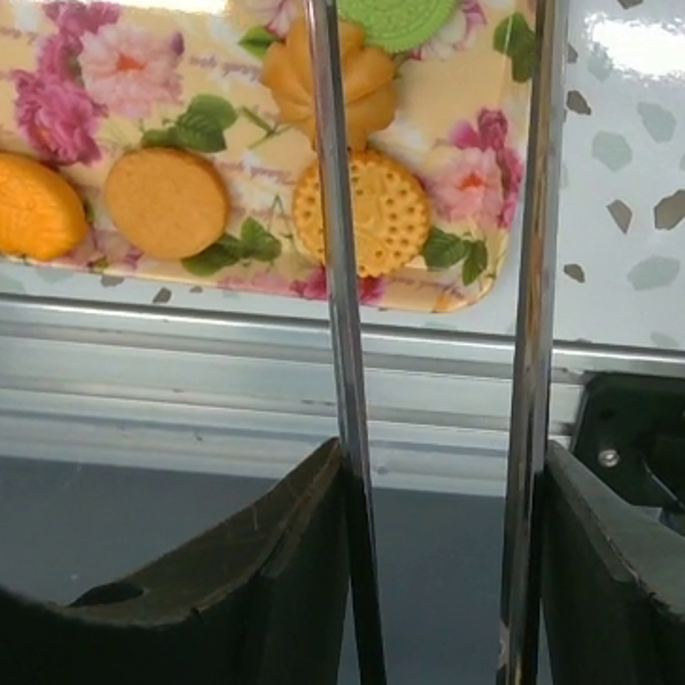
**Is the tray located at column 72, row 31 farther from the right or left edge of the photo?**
Right

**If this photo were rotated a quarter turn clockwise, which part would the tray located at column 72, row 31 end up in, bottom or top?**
Top

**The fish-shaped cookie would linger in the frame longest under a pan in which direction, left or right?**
Left

